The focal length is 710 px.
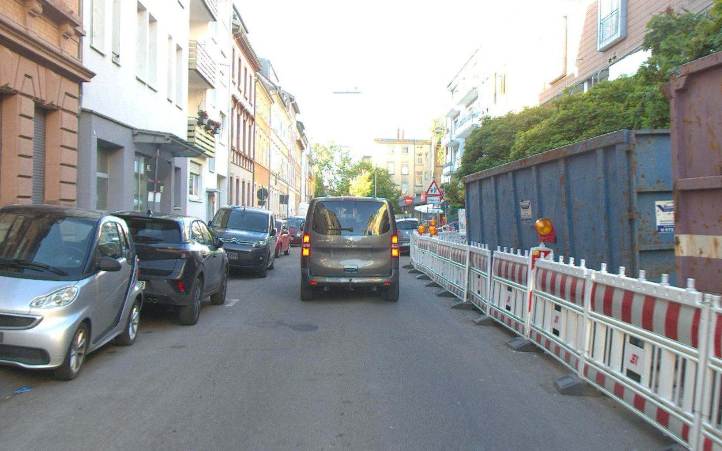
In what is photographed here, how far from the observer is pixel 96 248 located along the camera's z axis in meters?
7.42

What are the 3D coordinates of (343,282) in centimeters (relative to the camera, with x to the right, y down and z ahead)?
(-31, 94, 1237)

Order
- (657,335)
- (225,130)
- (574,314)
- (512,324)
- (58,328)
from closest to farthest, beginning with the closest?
(657,335)
(58,328)
(574,314)
(512,324)
(225,130)

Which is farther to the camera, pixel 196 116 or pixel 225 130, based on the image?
pixel 225 130

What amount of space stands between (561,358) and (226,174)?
29516mm

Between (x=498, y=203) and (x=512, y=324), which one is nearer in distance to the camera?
(x=512, y=324)

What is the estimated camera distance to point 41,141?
13758 mm

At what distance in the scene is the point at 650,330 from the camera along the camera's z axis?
17.5 ft

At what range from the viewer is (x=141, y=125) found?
19998 millimetres

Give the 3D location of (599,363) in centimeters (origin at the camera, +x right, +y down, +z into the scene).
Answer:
(215, 119, 638)

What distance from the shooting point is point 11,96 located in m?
11.9

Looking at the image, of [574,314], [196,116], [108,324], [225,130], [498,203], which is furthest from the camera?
[225,130]

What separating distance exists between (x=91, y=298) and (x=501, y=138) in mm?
18100

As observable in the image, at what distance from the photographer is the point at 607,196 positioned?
7382 mm

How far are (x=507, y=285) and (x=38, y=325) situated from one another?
6.27 meters

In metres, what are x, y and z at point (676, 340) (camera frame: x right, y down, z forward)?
(2.22, 0.77, 4.96)

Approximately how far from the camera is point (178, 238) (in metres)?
10.3

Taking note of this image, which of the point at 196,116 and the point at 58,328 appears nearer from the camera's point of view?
the point at 58,328

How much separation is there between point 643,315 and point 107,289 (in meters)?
5.28

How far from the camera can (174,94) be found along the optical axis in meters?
24.2

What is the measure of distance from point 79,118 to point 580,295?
11716 millimetres

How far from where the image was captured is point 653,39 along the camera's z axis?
995 centimetres

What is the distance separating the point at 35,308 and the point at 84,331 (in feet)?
1.91
